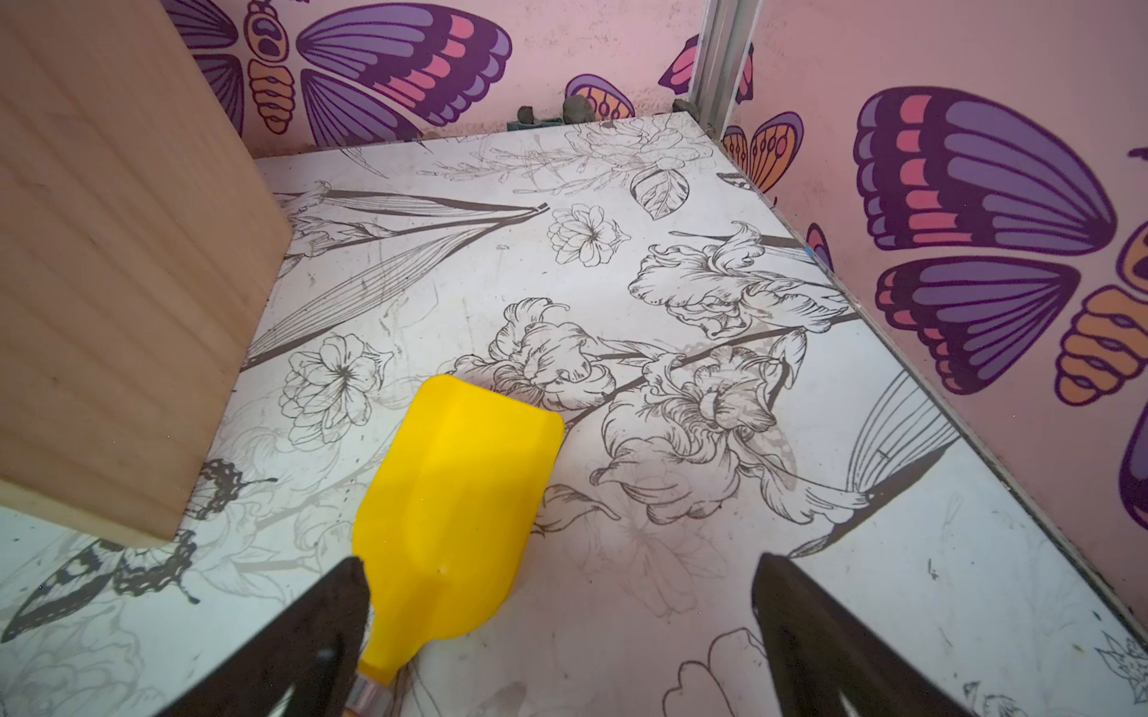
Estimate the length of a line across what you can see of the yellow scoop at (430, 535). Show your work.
True size ≈ 6.6 cm
Edges: (359, 510), (517, 566)
Size in the image = √((517 − 359)² + (566 − 510)²) = 168 px
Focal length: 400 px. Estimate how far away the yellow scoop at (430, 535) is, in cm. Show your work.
Distance from the camera = focal length × true size / size in the image = 400 × 6.6 / 168 = 15.7 cm
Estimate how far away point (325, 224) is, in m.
0.293
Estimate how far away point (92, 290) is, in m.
0.143
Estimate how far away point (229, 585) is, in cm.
15.6
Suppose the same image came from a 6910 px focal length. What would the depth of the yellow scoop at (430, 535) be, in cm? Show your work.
Distance from the camera = focal length × true size / size in the image = 6910 × 6.6 / 168 = 271.5 cm
